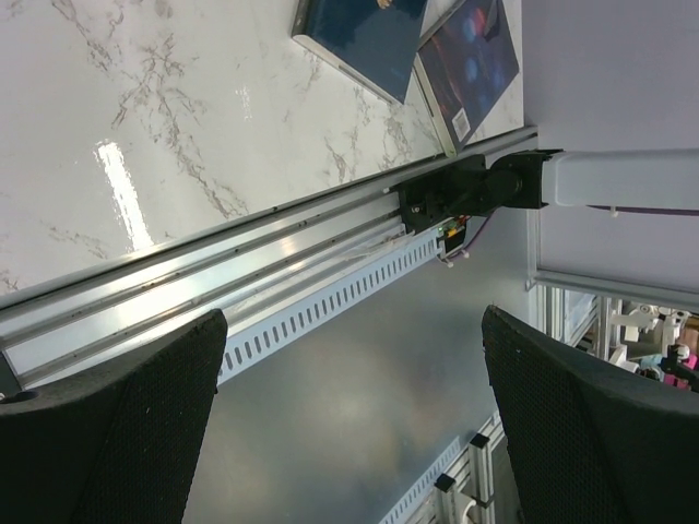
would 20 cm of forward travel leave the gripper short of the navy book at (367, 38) Yes.
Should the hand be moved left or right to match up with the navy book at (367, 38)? Right.
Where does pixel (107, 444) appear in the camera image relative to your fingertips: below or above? Below.
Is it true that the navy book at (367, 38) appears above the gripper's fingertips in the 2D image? Yes.
